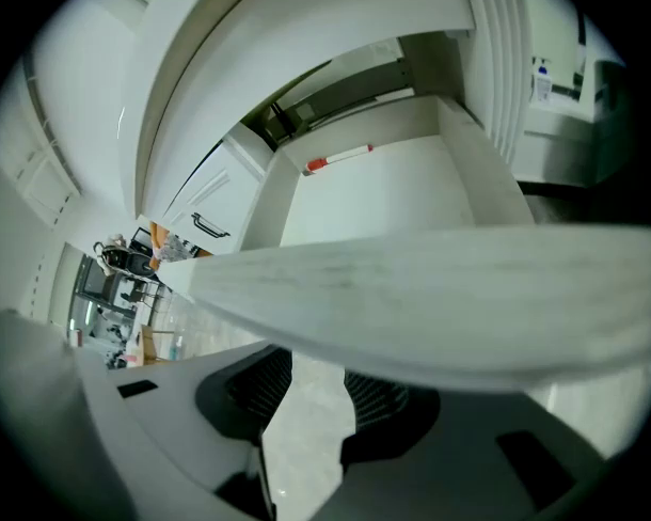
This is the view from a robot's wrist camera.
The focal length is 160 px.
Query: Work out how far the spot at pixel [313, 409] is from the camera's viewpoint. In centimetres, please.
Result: 54.2cm, roughly.
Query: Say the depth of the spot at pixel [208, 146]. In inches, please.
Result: Depth: 6.7in.
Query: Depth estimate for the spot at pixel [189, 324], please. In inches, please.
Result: Close to 52.4in.
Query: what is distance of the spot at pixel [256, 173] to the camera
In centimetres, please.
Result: The spot at pixel [256, 173] sits about 21.7cm away.
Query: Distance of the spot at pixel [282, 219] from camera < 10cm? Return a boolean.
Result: False
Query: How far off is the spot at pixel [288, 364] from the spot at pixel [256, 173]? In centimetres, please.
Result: They're about 25.0cm apart.
